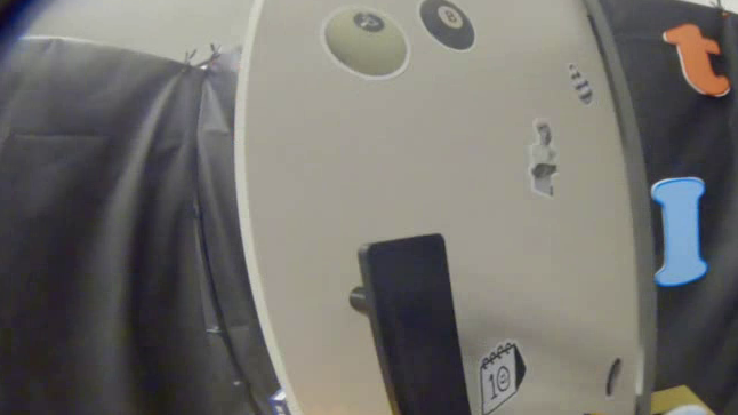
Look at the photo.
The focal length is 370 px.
- From the camera's point of view, is the point at x=202, y=152 more than 1700 mm away? Answer yes or no.
- No
- Q: distance between the point at x=202, y=152 and the point at x=665, y=256? (Unit: mm) A rough figure will do.
- 1262 mm
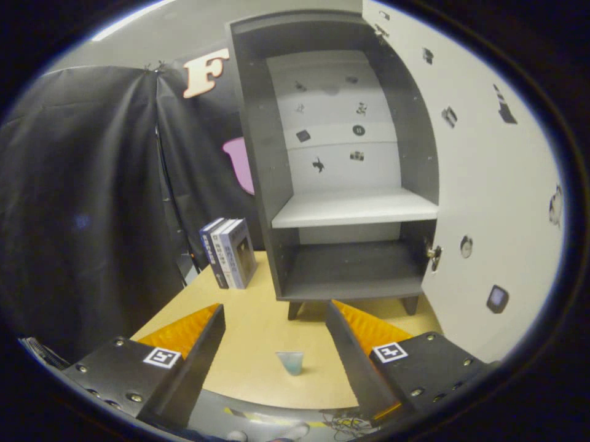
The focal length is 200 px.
- From the camera's point of view, is the point at x=278, y=95 more than 1000 mm away? Answer yes or no.
- No
- Q: distance between the dark cabinet near x=335, y=172 and the point at x=190, y=336? (Unit: mm) A rough figure will do.
- 583 mm
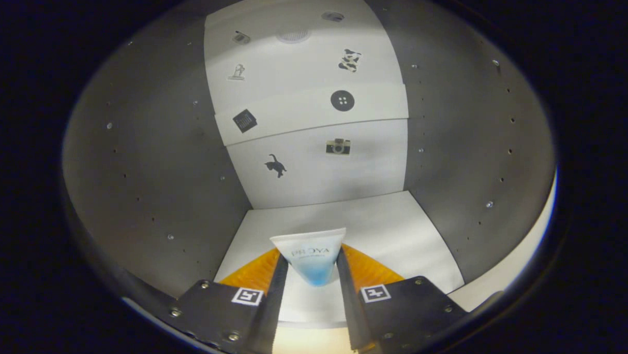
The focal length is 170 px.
- From the camera's point of view, is the white back wall near x=314, y=178 more than 200 mm away? Answer yes or no.
- Yes
- Q: distance between the white back wall near x=314, y=178 and the point at x=252, y=229? (Unit: mm) A rough figure will do.
- 158 mm
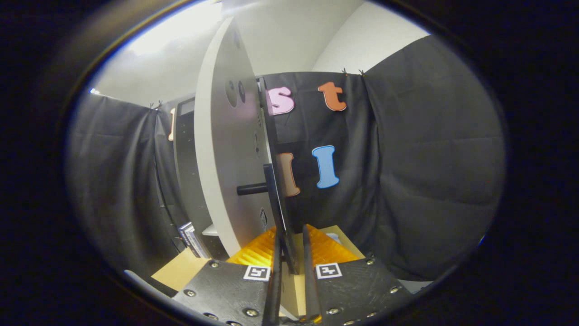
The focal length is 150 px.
- From the camera's point of view, is the pale shelf near x=210, y=231 more than 1000 mm away? Answer yes or no.
- No
- Q: distance between the pale shelf near x=210, y=231 and the point at x=314, y=213? (Unit: mm) A rough figure will do.
- 604 mm
